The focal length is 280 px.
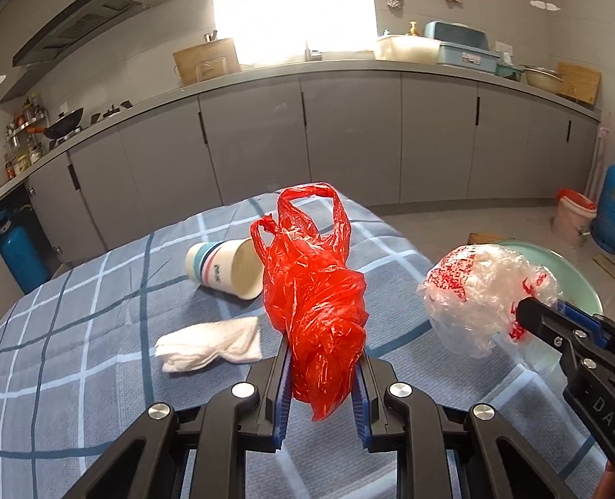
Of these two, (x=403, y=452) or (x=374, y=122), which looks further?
(x=374, y=122)

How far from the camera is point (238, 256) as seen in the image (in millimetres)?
283

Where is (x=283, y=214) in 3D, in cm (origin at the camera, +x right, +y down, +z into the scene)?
(-1.4, -2.1, 16.8)

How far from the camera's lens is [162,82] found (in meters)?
1.322

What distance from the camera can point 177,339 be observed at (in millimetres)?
241

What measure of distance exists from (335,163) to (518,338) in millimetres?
1164

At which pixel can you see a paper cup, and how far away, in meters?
[224,269], 0.278 meters

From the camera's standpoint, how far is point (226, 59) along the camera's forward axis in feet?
4.017

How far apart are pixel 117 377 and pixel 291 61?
1671mm

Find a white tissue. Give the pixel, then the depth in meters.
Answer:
(211,346), 0.237 meters

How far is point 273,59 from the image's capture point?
134.1 cm

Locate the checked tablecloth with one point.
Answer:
(94, 379)

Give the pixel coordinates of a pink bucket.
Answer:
(574, 217)

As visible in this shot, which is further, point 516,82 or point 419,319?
point 516,82

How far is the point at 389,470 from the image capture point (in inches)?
5.54

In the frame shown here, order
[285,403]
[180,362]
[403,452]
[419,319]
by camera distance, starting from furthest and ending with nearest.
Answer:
[419,319]
[180,362]
[285,403]
[403,452]

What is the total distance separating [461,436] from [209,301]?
0.303m

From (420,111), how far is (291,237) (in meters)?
1.216

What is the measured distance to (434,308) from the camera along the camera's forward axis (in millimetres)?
160

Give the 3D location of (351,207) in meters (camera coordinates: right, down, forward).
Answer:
(0.074, -0.072, 0.468)

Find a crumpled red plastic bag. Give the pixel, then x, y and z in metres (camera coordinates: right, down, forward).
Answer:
(314, 303), at (0.003, 0.022, 0.111)

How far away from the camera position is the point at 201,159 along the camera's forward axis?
114.1 cm

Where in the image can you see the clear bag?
(481, 298)
